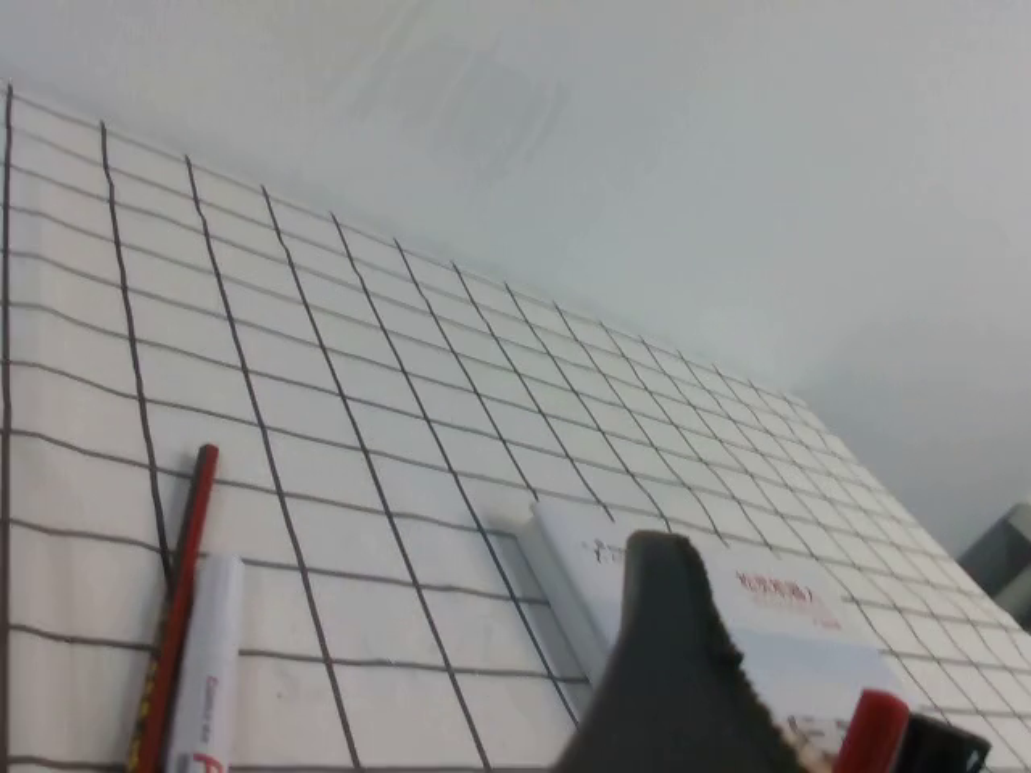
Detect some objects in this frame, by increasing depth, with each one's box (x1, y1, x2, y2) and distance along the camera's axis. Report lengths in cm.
red pencil: [127, 444, 219, 773], 23.7 cm
white marker: [166, 556, 243, 773], 24.1 cm

